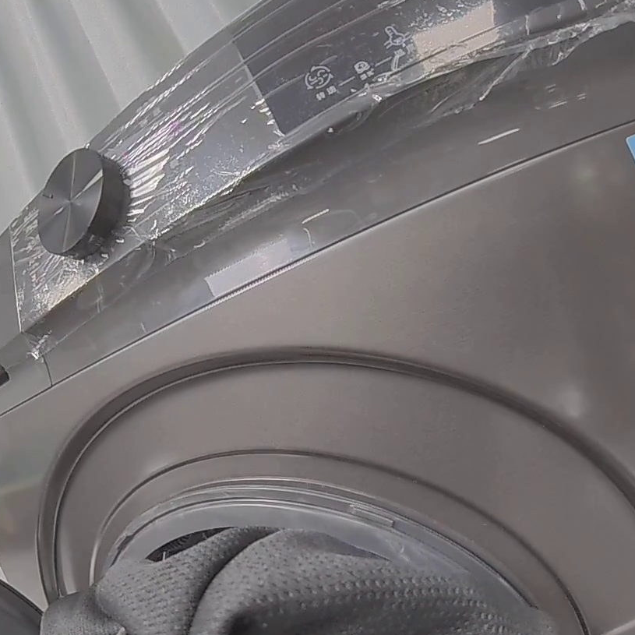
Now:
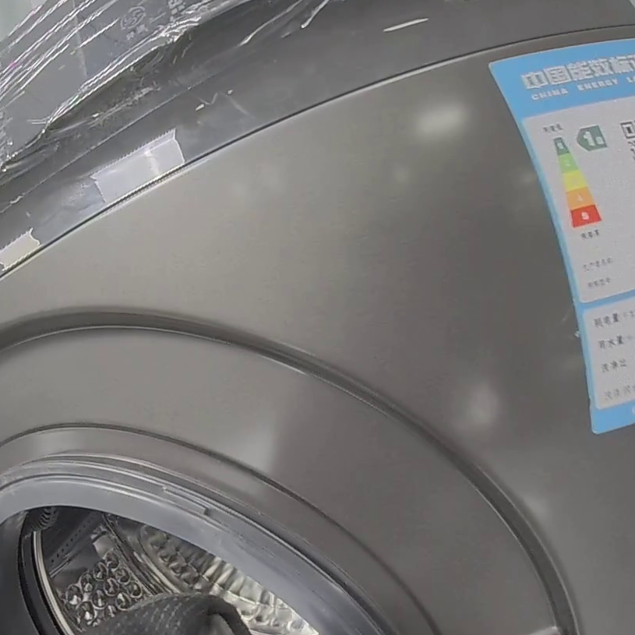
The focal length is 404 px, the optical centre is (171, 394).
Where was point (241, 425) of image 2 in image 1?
[426, 445]
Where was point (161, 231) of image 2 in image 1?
[359, 279]
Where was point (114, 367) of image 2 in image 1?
[303, 398]
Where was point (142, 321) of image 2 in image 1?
[337, 357]
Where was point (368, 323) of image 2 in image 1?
[539, 357]
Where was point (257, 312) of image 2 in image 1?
[448, 349]
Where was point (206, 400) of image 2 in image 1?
[394, 425]
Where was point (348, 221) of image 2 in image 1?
[523, 273]
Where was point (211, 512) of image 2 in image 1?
[393, 523]
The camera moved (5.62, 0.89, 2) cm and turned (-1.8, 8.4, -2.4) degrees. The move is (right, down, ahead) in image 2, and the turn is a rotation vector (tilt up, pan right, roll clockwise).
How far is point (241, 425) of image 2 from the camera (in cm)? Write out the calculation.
Match in image 1: (426, 445)
Lens distortion: too large to triangulate
Depth by eye ≈ 14.5 cm
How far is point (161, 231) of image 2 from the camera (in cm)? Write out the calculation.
Match in image 1: (359, 279)
Lens distortion: too large to triangulate
Depth by eye ≈ 13.3 cm
